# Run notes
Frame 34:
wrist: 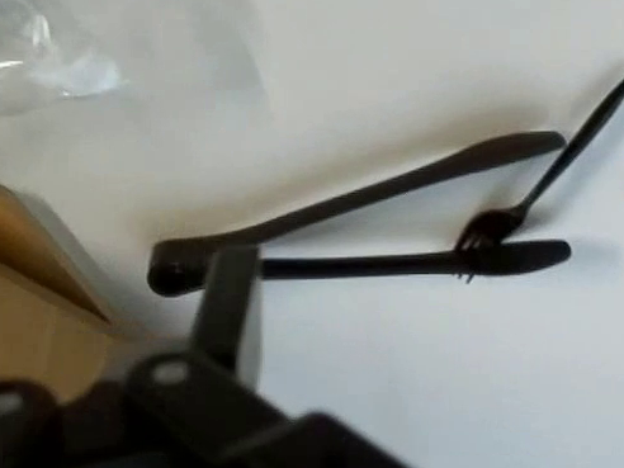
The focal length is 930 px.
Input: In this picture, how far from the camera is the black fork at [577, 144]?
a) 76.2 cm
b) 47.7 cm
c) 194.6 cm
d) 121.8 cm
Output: b) 47.7 cm
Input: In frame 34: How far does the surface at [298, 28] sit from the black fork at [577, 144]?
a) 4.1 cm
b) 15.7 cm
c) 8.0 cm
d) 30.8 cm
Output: b) 15.7 cm
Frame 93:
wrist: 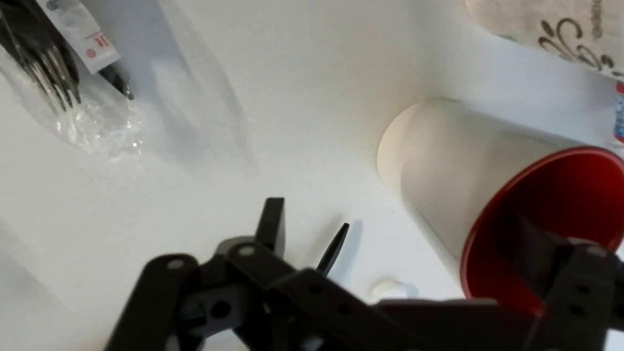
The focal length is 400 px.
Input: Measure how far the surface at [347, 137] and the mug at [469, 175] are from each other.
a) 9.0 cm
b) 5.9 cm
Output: a) 9.0 cm
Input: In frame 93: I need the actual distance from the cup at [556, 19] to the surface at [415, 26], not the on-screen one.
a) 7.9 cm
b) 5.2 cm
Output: a) 7.9 cm
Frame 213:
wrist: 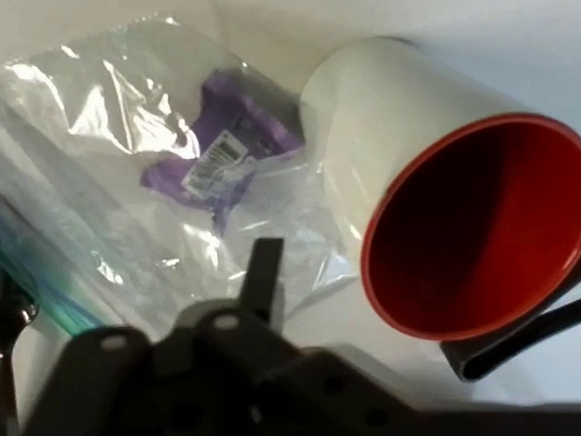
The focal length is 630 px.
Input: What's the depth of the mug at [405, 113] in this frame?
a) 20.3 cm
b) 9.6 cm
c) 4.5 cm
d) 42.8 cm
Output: a) 20.3 cm
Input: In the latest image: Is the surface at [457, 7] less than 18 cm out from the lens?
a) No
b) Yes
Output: a) No
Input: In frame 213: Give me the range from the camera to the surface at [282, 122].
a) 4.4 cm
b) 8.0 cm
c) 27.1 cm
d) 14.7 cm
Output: c) 27.1 cm
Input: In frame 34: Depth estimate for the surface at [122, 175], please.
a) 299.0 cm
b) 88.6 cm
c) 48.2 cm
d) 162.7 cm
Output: c) 48.2 cm
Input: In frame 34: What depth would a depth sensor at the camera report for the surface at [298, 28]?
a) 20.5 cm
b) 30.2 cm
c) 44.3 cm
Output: c) 44.3 cm
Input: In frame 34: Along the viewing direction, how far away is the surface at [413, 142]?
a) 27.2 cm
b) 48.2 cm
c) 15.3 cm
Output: b) 48.2 cm
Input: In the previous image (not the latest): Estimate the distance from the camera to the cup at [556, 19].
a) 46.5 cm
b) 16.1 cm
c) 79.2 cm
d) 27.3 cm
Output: b) 16.1 cm
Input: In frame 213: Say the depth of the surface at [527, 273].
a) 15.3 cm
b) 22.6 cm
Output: b) 22.6 cm
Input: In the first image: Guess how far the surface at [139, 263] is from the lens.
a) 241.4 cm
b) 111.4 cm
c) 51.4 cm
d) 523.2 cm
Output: c) 51.4 cm
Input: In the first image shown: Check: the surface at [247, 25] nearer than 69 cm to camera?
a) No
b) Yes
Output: b) Yes
